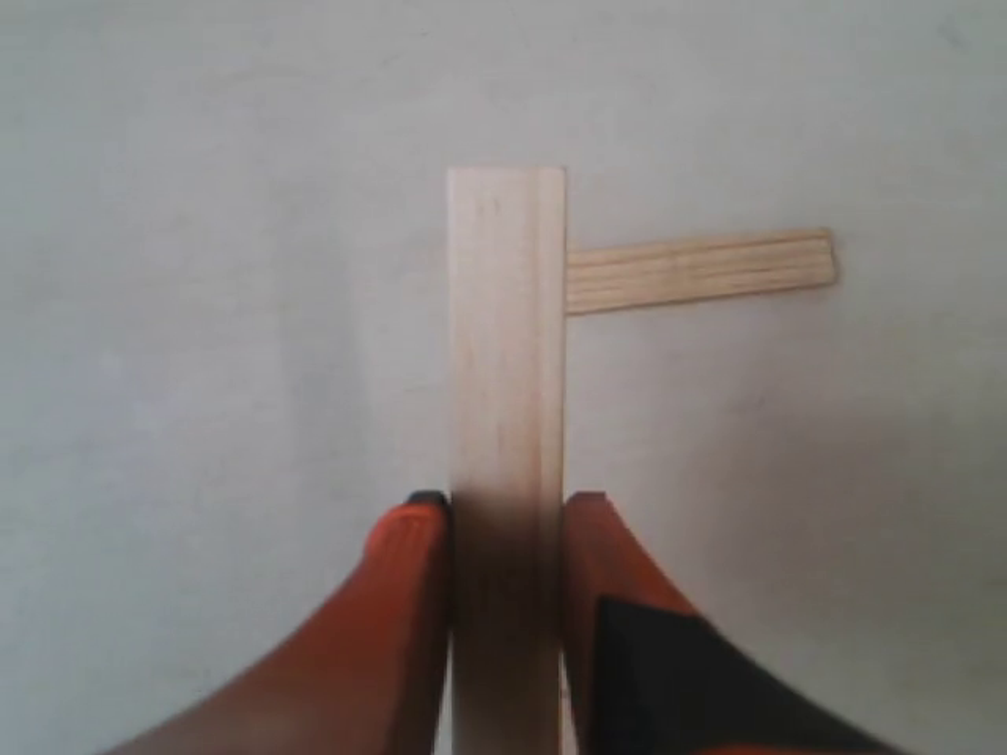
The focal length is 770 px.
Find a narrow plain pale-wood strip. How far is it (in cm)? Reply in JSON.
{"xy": [505, 213], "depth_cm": 10.5}
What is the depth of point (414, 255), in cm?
21.7
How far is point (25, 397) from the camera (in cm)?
19.4
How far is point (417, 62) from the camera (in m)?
0.228
